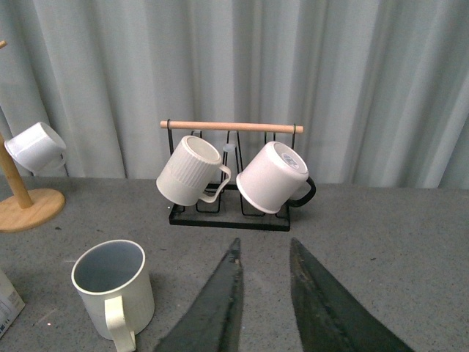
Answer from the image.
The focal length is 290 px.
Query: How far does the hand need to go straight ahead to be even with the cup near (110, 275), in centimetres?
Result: 18.7 centimetres.
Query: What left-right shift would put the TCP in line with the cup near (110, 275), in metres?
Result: Left: 0.170 metres.
